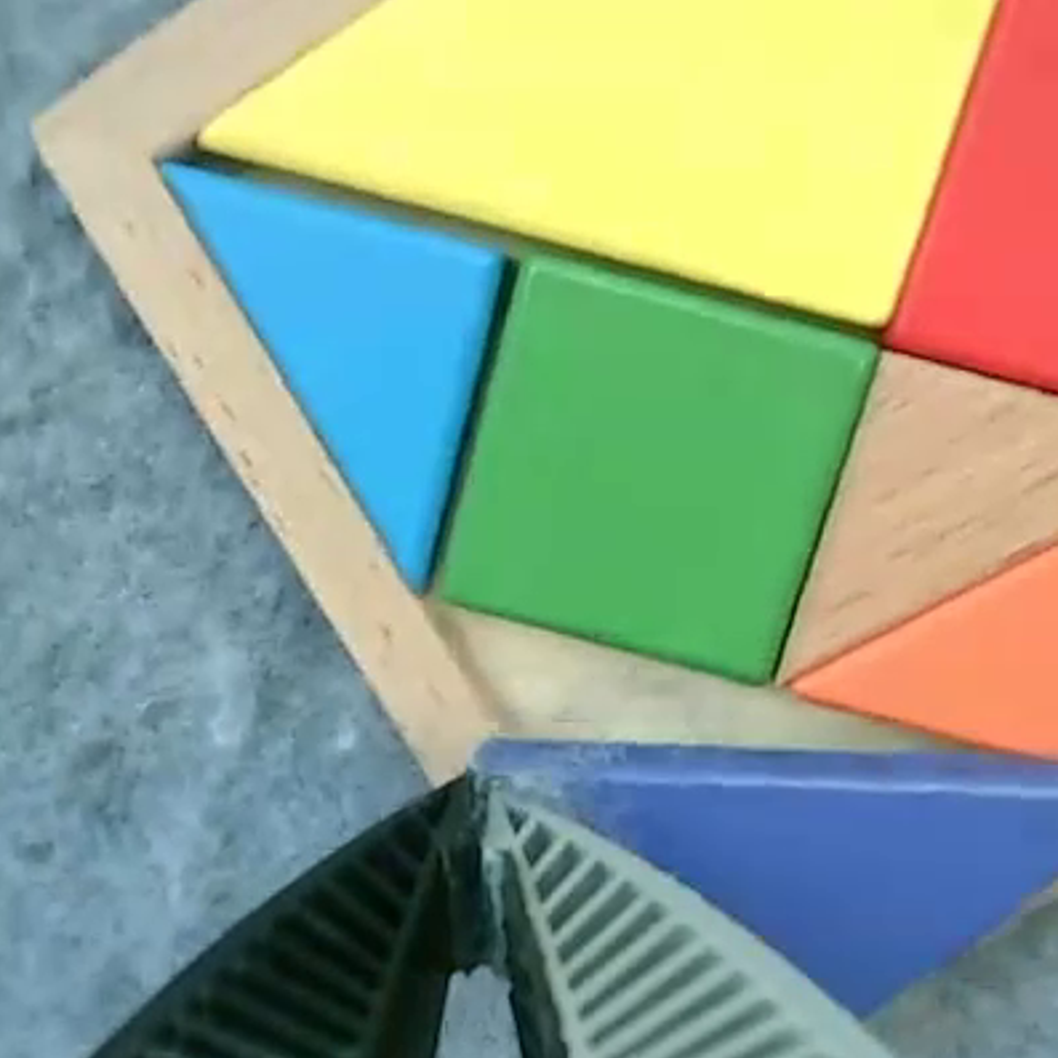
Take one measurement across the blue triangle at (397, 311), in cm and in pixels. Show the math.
Actual size: about 2.4 cm
Edge pixels: (290, 377), (500, 250)
Apparent size = sqrt((500 - 290)^2 + (377 - 250)^2) = 245 px
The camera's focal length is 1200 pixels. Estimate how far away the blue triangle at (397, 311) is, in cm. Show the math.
Depth = focal length * actual size / apparent size = 1200 * 2.4 / 245 = 11.8 cm
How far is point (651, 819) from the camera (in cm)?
12.4
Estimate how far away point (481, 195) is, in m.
0.115
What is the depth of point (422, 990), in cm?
10.7
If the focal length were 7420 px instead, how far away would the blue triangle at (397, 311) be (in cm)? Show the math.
Depth = focal length * actual size / apparent size = 7420 * 2.4 / 245 = 72.7 cm
